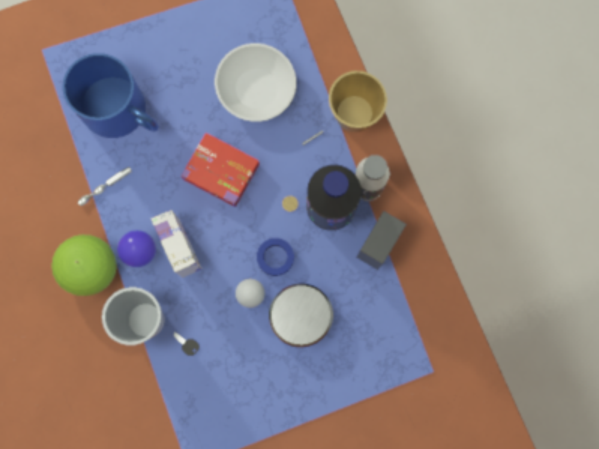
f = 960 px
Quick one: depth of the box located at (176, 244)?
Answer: About 1.25 m
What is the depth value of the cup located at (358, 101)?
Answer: About 1.36 m
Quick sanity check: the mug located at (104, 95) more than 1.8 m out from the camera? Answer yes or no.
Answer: No
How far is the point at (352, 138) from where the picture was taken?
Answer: About 1.36 m
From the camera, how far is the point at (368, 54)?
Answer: About 2.14 m
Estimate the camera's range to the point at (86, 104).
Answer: About 1.35 m
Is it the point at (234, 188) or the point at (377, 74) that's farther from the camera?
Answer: The point at (377, 74)
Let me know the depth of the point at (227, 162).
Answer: About 1.32 m
